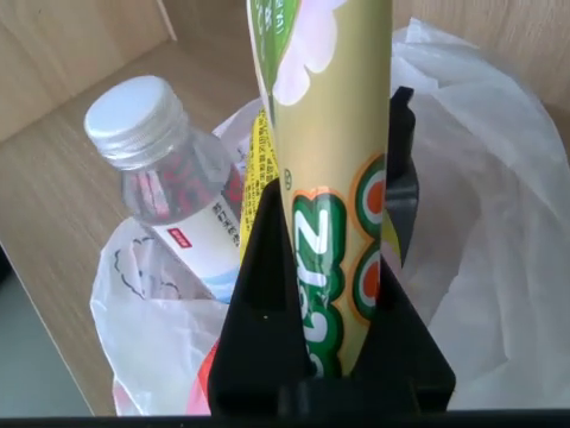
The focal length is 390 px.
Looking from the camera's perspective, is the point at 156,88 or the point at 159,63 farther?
the point at 159,63

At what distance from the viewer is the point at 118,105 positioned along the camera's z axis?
0.12 m

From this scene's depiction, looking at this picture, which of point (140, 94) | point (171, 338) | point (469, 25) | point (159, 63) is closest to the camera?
point (140, 94)

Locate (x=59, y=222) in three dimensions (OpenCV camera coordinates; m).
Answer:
(-0.219, 0.009, 0.361)

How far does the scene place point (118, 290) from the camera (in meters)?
0.23

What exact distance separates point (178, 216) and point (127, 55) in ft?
1.52

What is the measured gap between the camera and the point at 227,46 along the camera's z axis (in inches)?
19.58

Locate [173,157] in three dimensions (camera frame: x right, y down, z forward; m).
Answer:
(-0.037, -0.019, 0.125)

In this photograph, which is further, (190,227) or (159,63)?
(159,63)

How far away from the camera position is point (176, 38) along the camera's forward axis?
0.53m

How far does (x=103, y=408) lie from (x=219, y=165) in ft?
0.72

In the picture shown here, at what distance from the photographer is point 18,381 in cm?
95.5

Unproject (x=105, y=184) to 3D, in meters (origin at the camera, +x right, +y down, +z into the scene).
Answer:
(-0.183, -0.030, 0.382)

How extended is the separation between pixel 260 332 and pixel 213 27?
1.806 ft

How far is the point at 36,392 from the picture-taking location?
3.066 ft

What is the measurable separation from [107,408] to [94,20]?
442 millimetres

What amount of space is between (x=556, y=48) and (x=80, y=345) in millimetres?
465

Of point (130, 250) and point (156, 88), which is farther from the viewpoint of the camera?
point (130, 250)

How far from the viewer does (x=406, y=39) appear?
9.13 inches

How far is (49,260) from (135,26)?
335mm

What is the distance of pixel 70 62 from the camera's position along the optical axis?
0.47 meters

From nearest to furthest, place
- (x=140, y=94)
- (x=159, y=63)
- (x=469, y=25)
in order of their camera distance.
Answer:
(x=140, y=94)
(x=469, y=25)
(x=159, y=63)

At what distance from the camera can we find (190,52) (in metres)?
0.50
